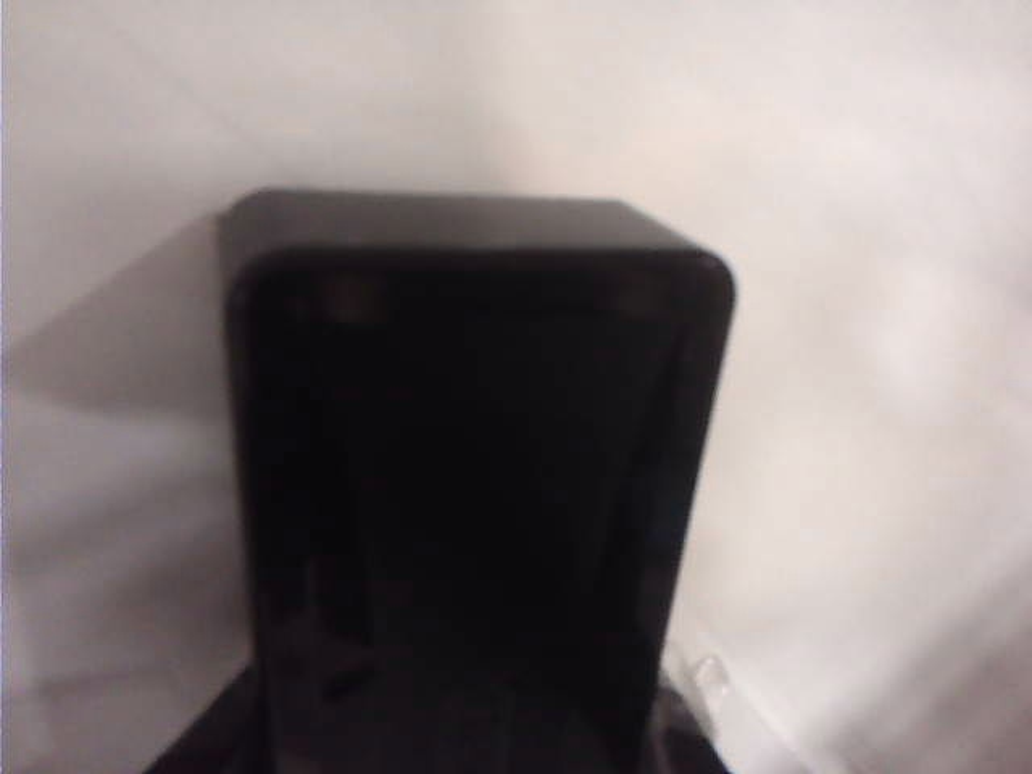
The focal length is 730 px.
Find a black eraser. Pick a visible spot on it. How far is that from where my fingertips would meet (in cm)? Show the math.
Where the fingertips would meet: at (458, 682), depth ≈ 9.5 cm
Black eraser: at (476, 486), depth ≈ 7.7 cm
Ahead = object depth - fingertip depth = 7.7 - 9.5 = -1.8 cm
Right of the fingertips ≈ 0.4 cm
Down from the fingertips ≈ -2.8 cm
Distance = √(ahead² + right² + down²) = √((-1.8)² + 0.4² + (-2.8)²) = 3.4 cm
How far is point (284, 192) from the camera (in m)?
0.087
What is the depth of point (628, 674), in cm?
9.1
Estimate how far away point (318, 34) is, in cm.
8.3
